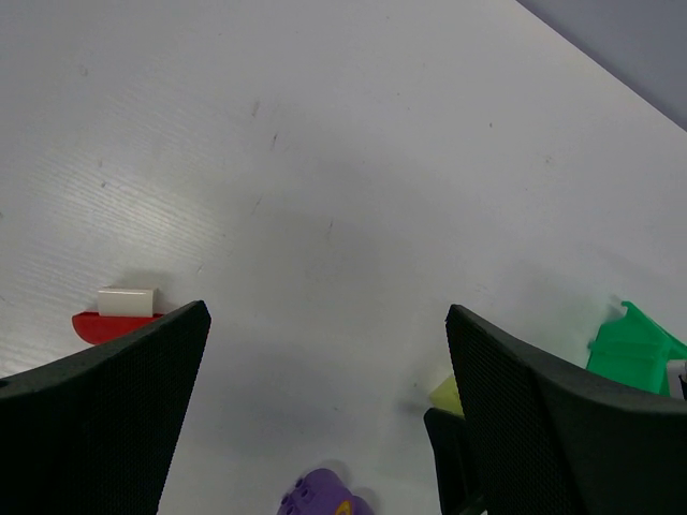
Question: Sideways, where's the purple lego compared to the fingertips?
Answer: left by 12 mm

